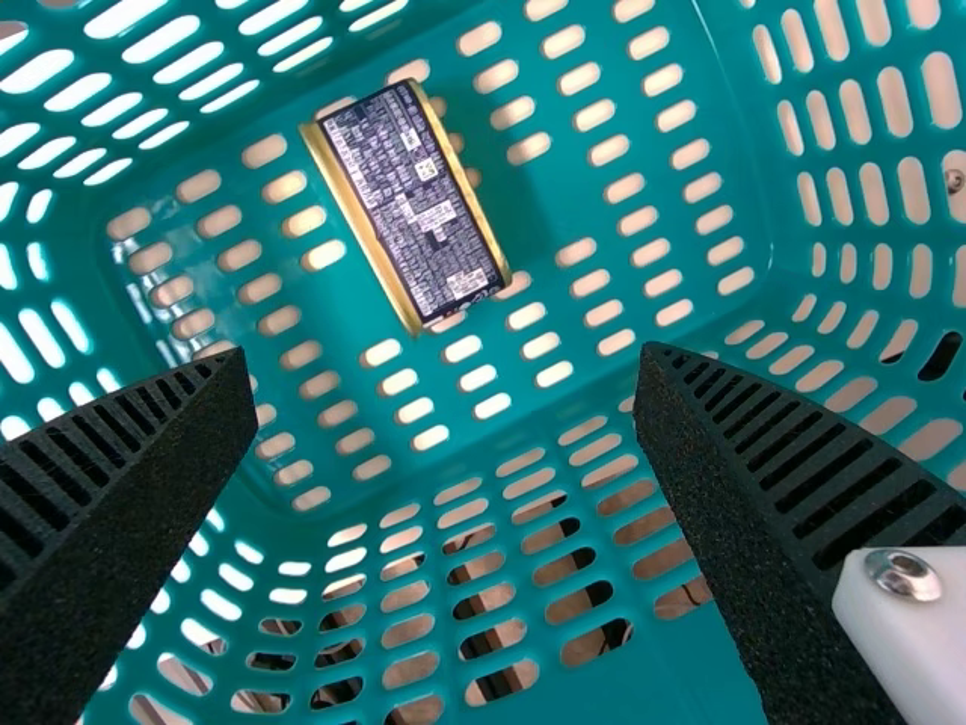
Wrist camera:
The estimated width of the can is 2 inches.
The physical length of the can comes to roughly 4 inches.
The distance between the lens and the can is 9 inches.
